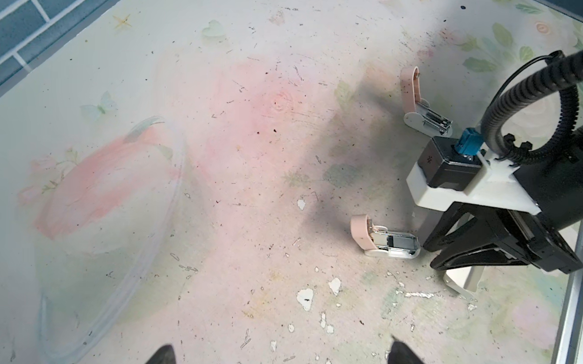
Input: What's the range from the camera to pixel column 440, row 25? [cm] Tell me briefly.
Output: The distance from the camera to pixel column 440, row 25 is 50.1 centimetres.
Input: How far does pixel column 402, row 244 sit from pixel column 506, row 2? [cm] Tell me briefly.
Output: Pixel column 506, row 2 and pixel column 402, row 244 are 48.6 centimetres apart.
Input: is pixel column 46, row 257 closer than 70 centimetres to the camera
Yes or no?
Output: Yes.
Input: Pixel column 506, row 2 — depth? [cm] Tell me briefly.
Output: The camera sees pixel column 506, row 2 at a depth of 54.1 centimetres.
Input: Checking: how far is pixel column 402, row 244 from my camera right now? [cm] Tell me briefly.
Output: The distance from the camera to pixel column 402, row 244 is 33.9 centimetres.
